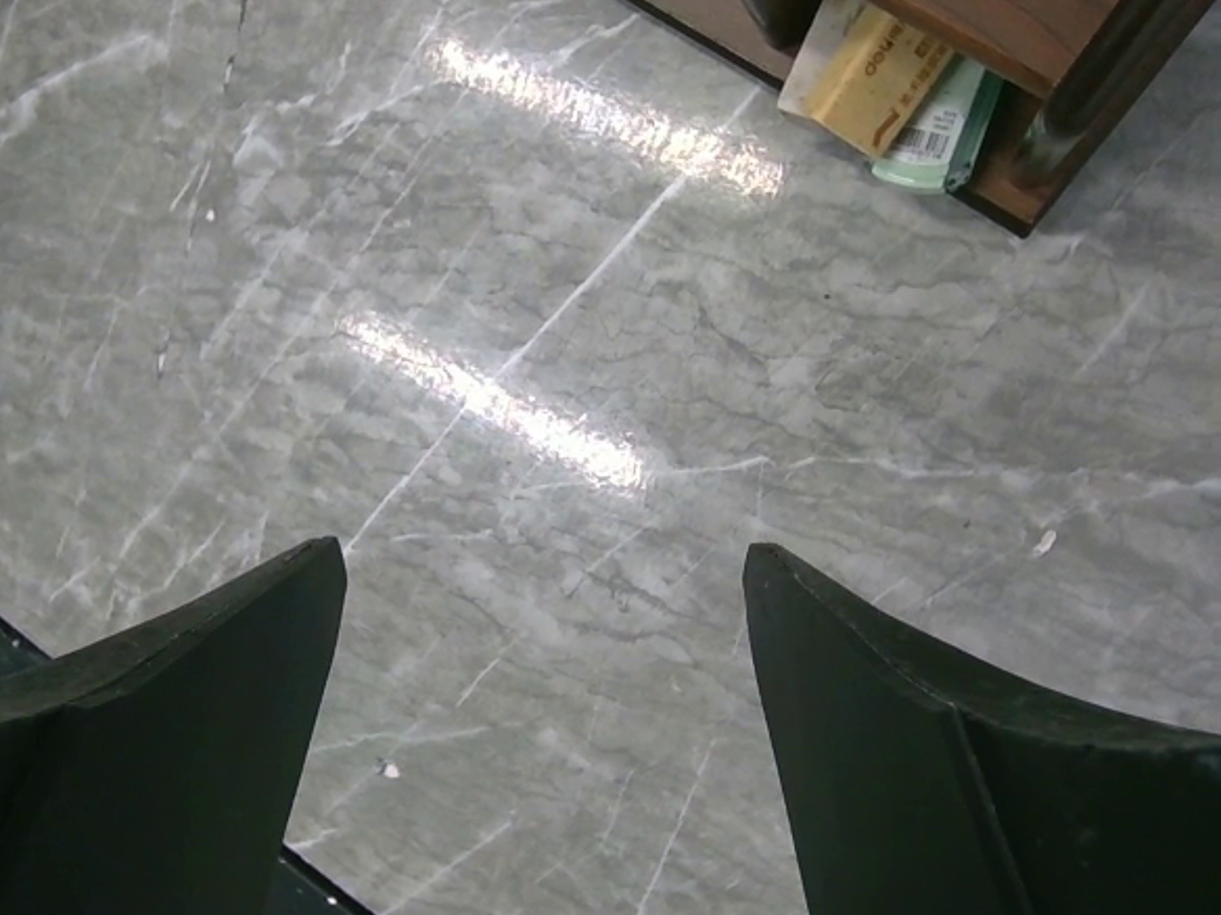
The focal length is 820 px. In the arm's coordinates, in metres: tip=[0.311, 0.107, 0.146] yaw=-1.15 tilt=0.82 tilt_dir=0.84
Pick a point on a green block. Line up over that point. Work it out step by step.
Green block: at (939, 147)
Where the gripper would land: (721, 459)
Offset right in the image ≈ 0.062 m
Offset up in the image ≈ 0.087 m
Image right, in the arm's axes = (cos(yaw), sin(yaw)) = (cos(-1.15), sin(-1.15)) = (0.408, -0.913)
Image up, in the arm's axes = (-sin(yaw), cos(yaw)) = (0.913, 0.408)
Move = offset right · image right + offset up · image up = 0.062 · (0.408, -0.913) + 0.087 · (0.913, 0.408) = (0.105, -0.021) m
Goal = tip + move = (0.311, 0.107) + (0.105, -0.021) = (0.416, 0.086) m
Length of the move = √(0.105² + (-0.021)²) = 0.107 m
Lined up before moving (within 0.02 m)? 0.107 ≥ 0.02, so no
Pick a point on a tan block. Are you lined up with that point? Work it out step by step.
Tan block: at (864, 76)
Where the gripper would land: (721, 459)
Offset right in the image ≈ 0.045 m
Offset up in the image ≈ 0.101 m
Image right, in the arm's axes = (cos(yaw), sin(yaw)) = (cos(-1.15), sin(-1.15)) = (0.408, -0.913)
Image up, in the arm's axes = (-sin(yaw), cos(yaw)) = (0.913, 0.408)
Move = offset right · image right + offset up · image up = 0.045 · (0.408, -0.913) + 0.101 · (0.913, 0.408) = (0.111, 0.000) m
Goal = tip + move = (0.311, 0.107) + (0.111, 0.000) = (0.422, 0.107) m
Length of the move = √(0.111² + 0.000²) = 0.111 m
Lined up (within 0.02 m)? 0.111 ≥ 0.02, so no
